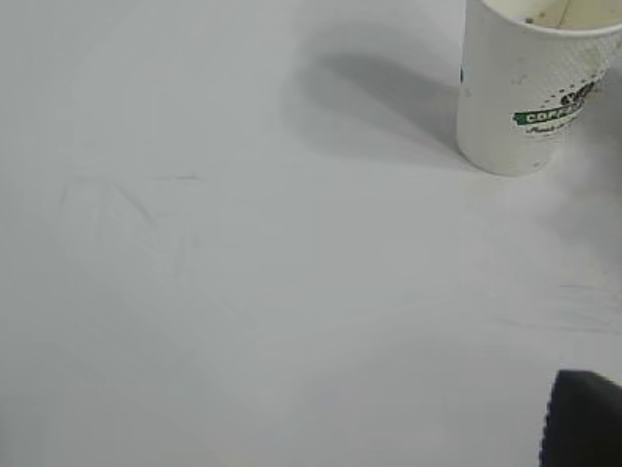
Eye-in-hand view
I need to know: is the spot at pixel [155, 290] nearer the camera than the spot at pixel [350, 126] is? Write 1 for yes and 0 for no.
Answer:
1
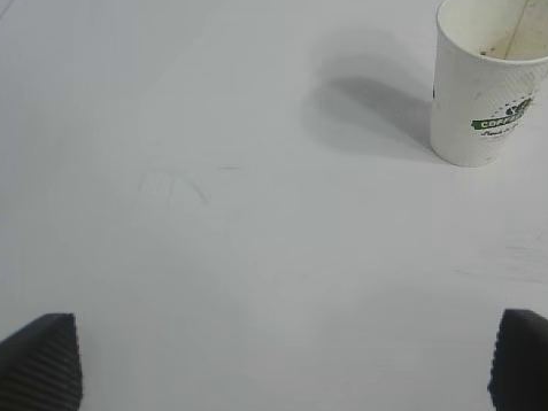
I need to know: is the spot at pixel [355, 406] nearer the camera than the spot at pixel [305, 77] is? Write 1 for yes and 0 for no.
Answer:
1
